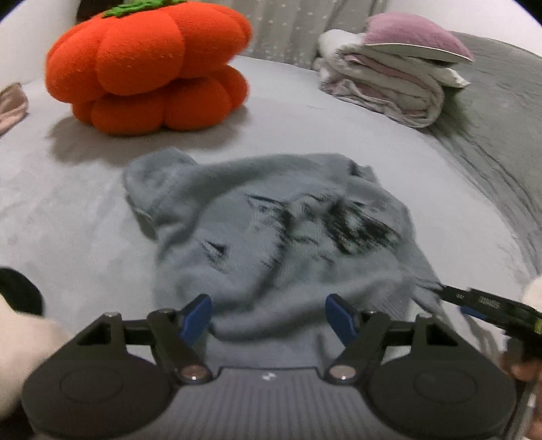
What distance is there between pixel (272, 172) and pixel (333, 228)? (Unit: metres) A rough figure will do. roughly 0.11 metres
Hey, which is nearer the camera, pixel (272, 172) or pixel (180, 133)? pixel (272, 172)
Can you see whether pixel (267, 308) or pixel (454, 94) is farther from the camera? pixel (454, 94)
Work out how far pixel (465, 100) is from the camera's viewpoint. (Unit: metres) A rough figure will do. roughly 0.66 metres
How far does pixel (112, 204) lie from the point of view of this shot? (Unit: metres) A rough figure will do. roughly 0.25 metres
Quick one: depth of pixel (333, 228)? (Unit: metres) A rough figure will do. roughly 0.25 metres
